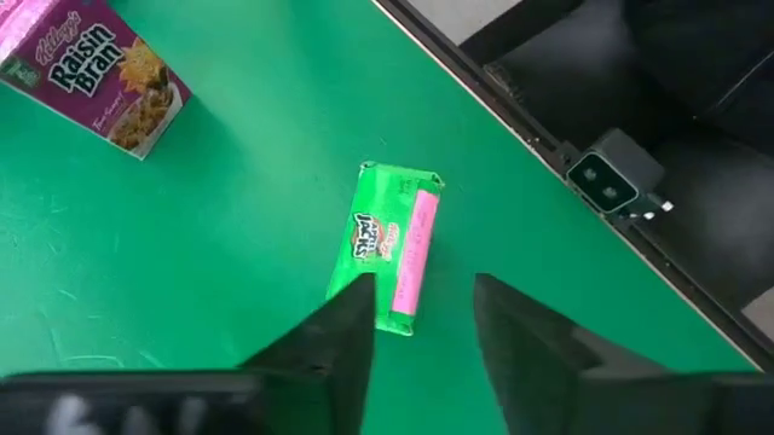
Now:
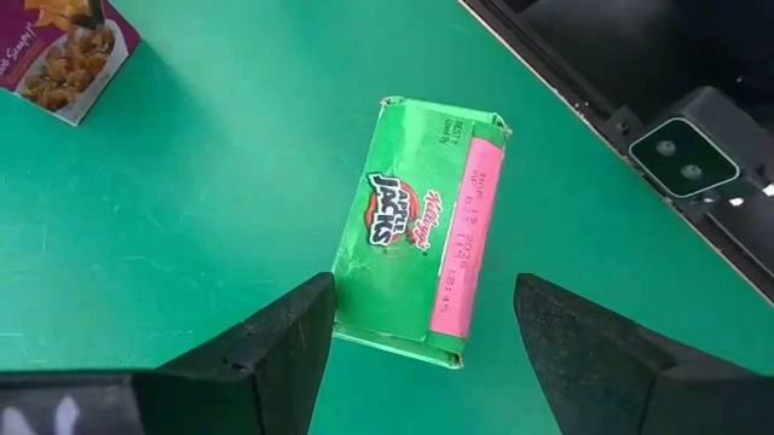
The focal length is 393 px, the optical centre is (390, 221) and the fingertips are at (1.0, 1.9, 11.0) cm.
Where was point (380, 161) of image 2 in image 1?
[360, 205]
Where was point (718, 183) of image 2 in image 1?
[628, 201]
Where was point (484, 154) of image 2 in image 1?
[425, 200]
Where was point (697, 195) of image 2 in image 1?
[618, 210]
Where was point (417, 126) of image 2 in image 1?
[383, 183]
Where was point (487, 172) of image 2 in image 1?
[427, 211]
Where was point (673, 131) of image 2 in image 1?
[591, 162]
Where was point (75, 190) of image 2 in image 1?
[141, 209]
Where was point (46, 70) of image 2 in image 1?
[127, 121]
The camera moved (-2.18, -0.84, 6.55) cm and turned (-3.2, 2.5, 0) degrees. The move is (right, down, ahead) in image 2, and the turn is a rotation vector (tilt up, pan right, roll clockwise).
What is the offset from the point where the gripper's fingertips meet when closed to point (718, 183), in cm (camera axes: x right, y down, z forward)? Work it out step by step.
Same point in image 1: (628, 201)
Lens distortion: small
Corrected for the turn = (628, 201) rotated by (3.2, -2.5, 0) degrees = (606, 180)
Disparity in x = 606 - 718 = -112 px
Pixels from centre = 606 - 390 = 216 px
Depth = (focal length × move right - pixels from centre × move ahead) / disparity = (393 × (-2.18) - 216 × 6.55) / (-112) = (-856.74 - 1414.8) / (-112) = -2271.54 / (-112) = 20.3 cm
Right of the camera ≈ 17.2 cm
Down from the camera ≈ -2.0 cm
Offset = (right, down, depth) - fingertips = (17.2, -2.0, 20.3) - (1.0, 1.9, 11.0) = (16.2, -3.9, 9.3) cm
If I closed now, would that point be between the fingertips? no
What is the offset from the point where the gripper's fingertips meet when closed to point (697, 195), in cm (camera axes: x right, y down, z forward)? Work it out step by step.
Same point in image 1: (618, 210)
Lens distortion: small
Corrected for the turn = (618, 210) rotated by (3.2, -2.5, 0) degrees = (596, 188)
Disparity in x = 596 - 697 = -101 px
Pixels from centre = 596 - 390 = 206 px
Depth = (focal length × move right - pixels from centre × move ahead) / disparity = (393 × (-2.18) - 206 × 6.55) / (-101) = (-856.74 - 1349.3) / (-101) = -2206.04 / (-101) = 21.8 cm
Right of the camera ≈ 17.2 cm
Down from the camera ≈ -1.5 cm
Offset = (right, down, depth) - fingertips = (17.2, -1.5, 21.8) - (1.0, 1.9, 11.0) = (16.2, -3.4, 10.8) cm
If I closed now, would that point be between the fingertips? no
